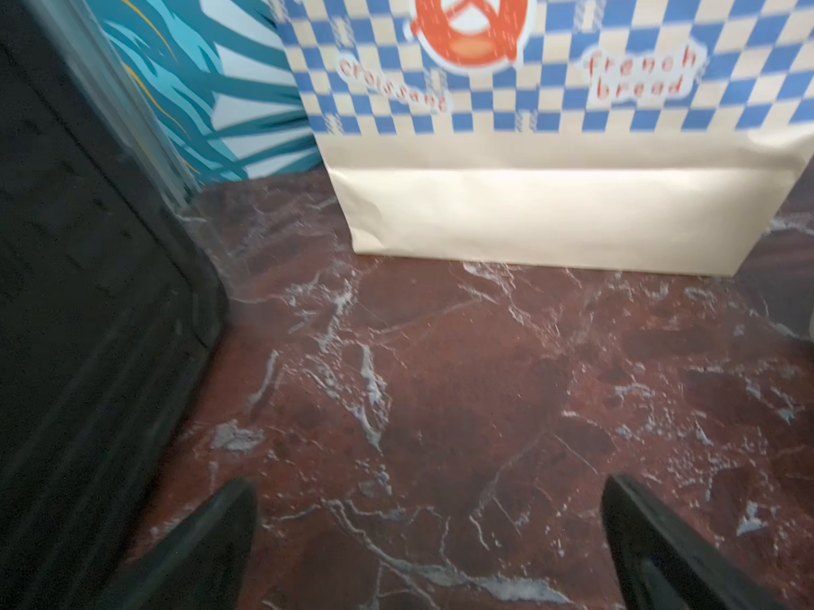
end effector lateral offset to the bag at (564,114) ... right: 3 inches
the red logo at (474,1) gripper-relative location ... right: 1 inch, up: 5 inches and forward: 5 inches
forward distance from fingertips along the approach axis to the bag ... 6 inches
